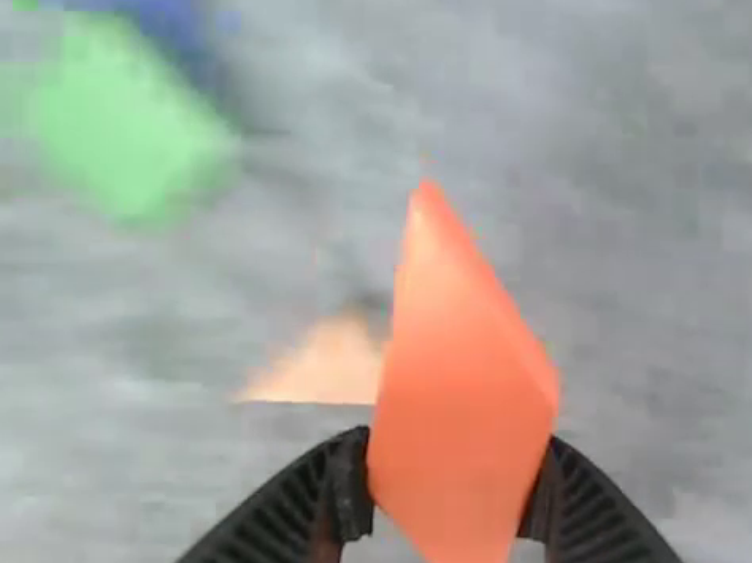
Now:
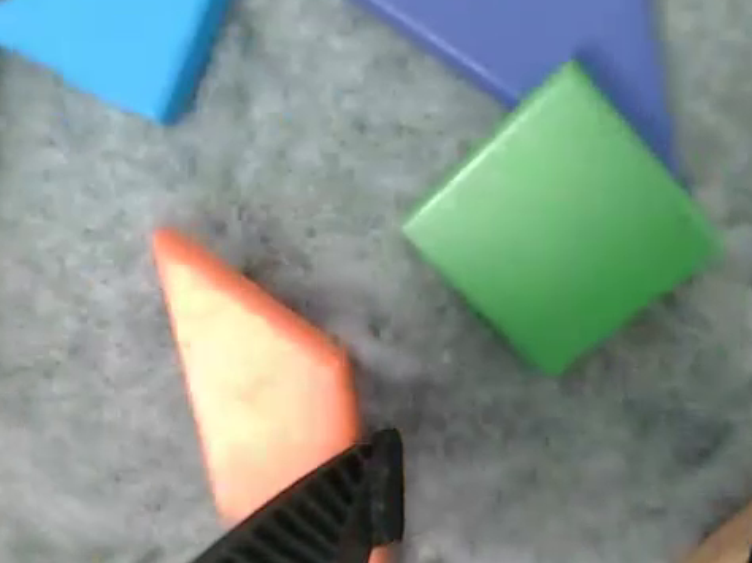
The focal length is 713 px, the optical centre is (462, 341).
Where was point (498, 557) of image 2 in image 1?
[140, 377]
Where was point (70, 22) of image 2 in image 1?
out of view
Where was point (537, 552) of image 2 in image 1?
[169, 376]
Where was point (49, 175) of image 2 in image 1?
out of view
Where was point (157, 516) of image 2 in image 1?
out of view
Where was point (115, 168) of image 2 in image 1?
out of view
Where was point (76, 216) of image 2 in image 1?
out of view
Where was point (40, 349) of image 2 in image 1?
out of view
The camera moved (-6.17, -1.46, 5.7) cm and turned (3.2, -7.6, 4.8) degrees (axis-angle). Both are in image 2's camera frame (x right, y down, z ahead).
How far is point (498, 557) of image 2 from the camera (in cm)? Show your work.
Match in image 1: (140, 377)
Lens distortion: small
Corrected for the turn = (140, 377) rotated by (-3.2, 7.6, -4.8) degrees = (252, 436)
Disparity in x = 252 − 498 = -246 px
Pixels from centre = 252 − 462 = -210 px
Depth = (focal length × move right − pixels from centre × move ahead) ÷ disparity = (713 × (-6.17) − (-210) × 5.7) ÷ (-246) = (-4399.21 − (-1197)) ÷ (-246) = -3202.21 ÷ (-246) = 13.0 cm
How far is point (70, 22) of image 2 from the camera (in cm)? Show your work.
Match in image 1: out of view, so can't triangulate
Estimated depth ≈ 11.0 cm
